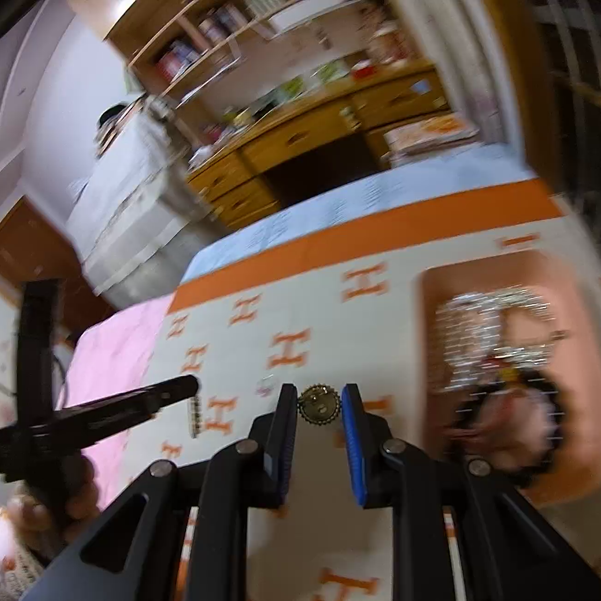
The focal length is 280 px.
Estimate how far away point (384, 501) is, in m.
0.067
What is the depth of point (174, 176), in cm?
118.6
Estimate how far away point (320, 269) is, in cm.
34.7
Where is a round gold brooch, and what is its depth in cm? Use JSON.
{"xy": [317, 405], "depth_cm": 12.3}
